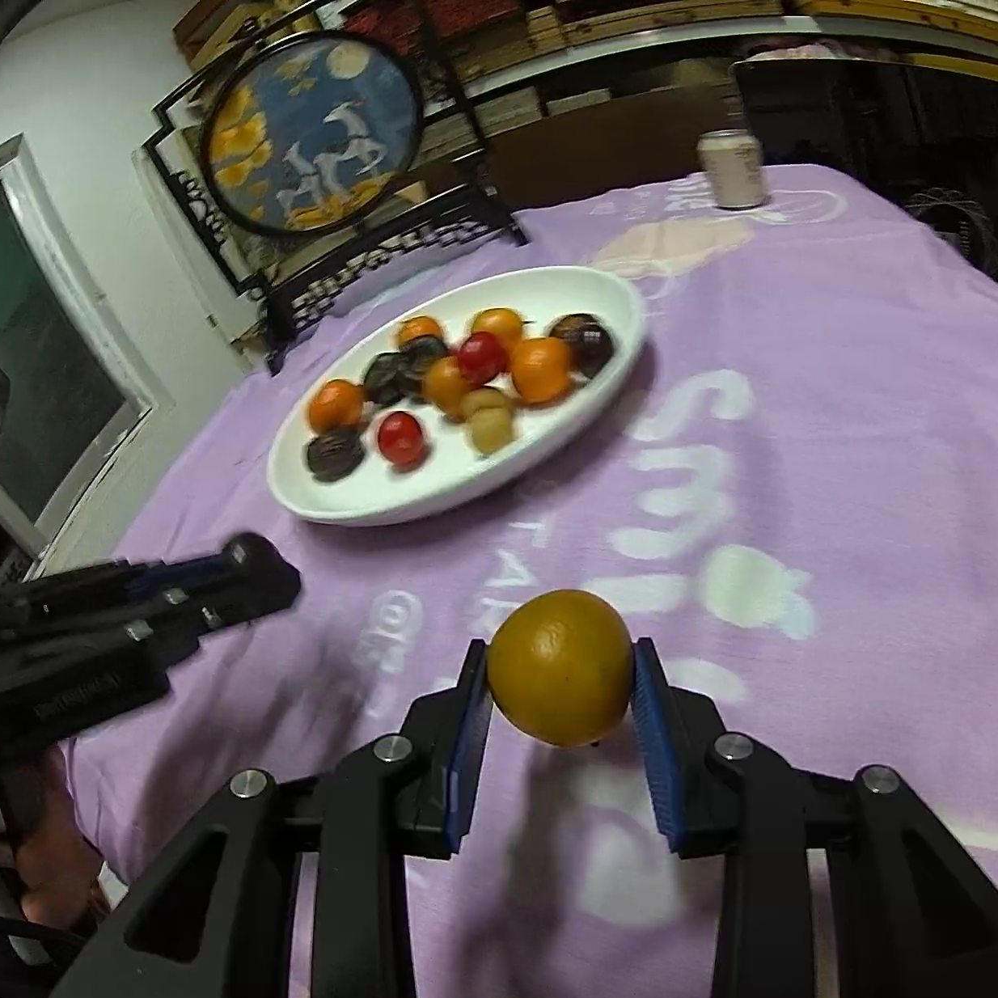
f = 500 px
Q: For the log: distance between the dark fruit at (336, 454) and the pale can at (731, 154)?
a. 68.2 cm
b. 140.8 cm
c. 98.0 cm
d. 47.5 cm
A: d.
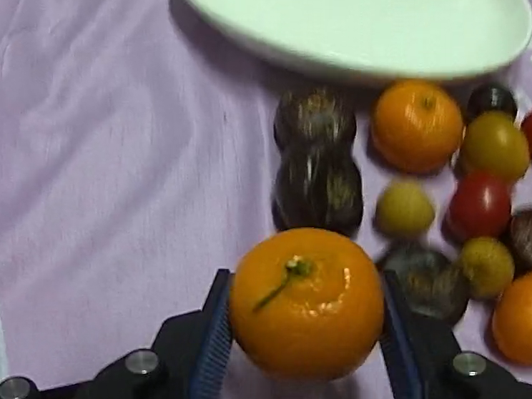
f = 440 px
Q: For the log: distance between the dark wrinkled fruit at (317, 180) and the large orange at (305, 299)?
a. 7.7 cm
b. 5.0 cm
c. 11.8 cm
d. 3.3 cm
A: a.
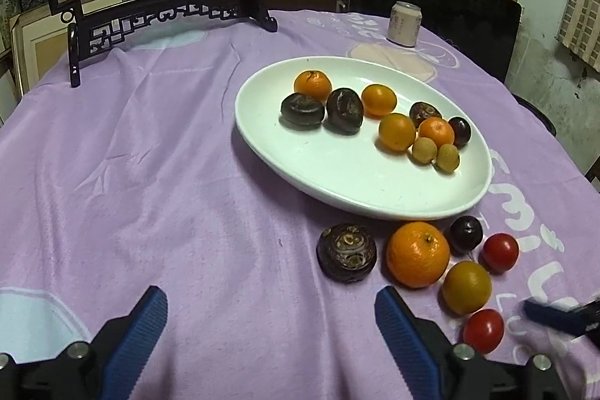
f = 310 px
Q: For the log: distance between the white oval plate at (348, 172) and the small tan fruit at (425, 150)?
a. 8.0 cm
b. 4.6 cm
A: a.
